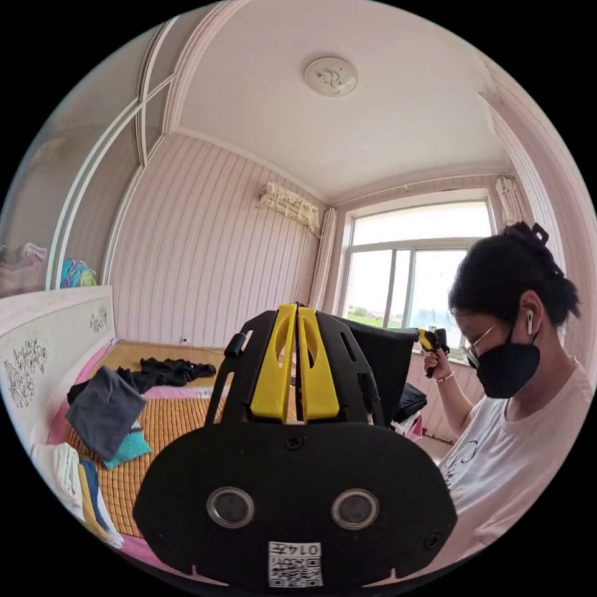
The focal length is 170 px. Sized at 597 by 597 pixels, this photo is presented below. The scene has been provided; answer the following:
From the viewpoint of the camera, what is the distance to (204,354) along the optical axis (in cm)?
164.4

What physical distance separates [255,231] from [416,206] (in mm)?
2263

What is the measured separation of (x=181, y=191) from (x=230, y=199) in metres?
0.639

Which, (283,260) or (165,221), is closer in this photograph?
(165,221)

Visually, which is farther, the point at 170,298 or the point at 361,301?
the point at 361,301

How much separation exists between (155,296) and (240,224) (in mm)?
1396

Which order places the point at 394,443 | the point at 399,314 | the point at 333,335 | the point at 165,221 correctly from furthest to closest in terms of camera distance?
1. the point at 399,314
2. the point at 165,221
3. the point at 333,335
4. the point at 394,443

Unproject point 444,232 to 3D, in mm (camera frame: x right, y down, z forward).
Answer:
(1811, -896, 1634)

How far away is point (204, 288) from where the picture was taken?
6.516 feet

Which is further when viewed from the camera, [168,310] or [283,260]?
[283,260]

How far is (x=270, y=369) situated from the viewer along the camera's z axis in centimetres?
7.6

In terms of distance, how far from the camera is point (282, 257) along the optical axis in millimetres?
2557

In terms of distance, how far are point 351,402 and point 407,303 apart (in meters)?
2.459

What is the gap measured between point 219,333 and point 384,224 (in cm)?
289.4

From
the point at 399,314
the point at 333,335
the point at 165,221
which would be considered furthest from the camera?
the point at 399,314

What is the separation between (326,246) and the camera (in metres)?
2.716

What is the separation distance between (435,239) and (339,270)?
1.512 m

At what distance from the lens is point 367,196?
7.177 ft

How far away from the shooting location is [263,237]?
231.3cm

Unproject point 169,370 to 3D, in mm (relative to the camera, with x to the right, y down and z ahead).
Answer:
(-995, 506, 1061)

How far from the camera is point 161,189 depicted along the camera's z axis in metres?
1.368

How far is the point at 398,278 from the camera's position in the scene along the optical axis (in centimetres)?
220.5

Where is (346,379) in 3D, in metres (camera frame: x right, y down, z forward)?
(0.020, 0.033, 0.072)
